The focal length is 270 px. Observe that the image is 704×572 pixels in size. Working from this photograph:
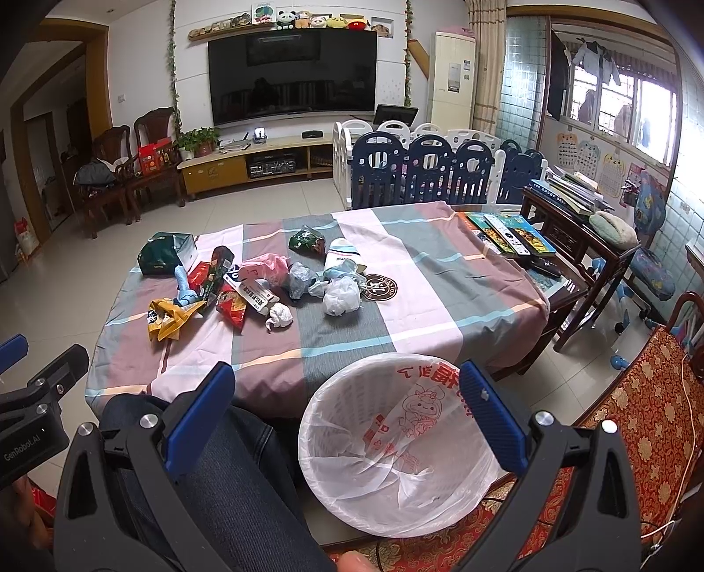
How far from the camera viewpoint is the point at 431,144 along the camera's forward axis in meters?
1.638

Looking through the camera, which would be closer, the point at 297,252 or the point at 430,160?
the point at 297,252

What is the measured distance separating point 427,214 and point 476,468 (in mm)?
741

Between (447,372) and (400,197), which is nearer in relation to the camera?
(447,372)

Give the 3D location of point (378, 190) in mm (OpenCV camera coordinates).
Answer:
(205, -653, 1782)

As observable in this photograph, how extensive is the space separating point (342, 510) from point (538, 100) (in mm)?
3197

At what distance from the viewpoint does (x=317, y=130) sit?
2419mm

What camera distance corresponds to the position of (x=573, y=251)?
0.796 meters

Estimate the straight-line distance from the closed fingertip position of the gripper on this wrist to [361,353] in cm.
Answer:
31.6

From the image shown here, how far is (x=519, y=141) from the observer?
2.183m

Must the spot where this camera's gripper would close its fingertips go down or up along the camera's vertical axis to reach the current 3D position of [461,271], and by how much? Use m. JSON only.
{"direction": "up", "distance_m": 0.068}

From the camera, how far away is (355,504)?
0.950 ft

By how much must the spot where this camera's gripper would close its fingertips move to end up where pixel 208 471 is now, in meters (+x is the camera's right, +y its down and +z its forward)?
(-0.151, 0.162, 0.079)

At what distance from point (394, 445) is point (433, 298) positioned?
31.3cm

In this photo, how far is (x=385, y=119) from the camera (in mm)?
2452

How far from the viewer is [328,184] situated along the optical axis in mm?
2406

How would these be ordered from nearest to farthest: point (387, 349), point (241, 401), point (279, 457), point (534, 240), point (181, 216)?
point (279, 457) → point (241, 401) → point (387, 349) → point (534, 240) → point (181, 216)

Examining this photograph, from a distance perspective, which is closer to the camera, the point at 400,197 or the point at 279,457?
the point at 279,457

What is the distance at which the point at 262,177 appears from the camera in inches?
91.01

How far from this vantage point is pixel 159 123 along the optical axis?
1.919m

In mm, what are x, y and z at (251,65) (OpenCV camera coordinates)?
(-949, -2133, 1843)

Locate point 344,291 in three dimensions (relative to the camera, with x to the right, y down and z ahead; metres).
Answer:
(-0.008, 0.011, 0.469)

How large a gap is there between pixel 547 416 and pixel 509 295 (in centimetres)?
55.7

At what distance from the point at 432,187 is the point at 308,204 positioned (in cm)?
97.0

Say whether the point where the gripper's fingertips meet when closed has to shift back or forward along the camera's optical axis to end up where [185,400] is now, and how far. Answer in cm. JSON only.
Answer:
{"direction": "back", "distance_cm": 5.1}

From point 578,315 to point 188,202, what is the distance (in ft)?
9.920

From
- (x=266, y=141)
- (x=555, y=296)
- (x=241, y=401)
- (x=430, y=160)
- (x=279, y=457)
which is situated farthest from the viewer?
(x=266, y=141)
